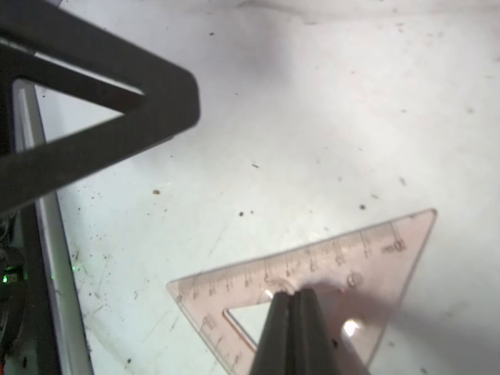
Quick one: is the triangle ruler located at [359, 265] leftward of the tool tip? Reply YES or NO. NO
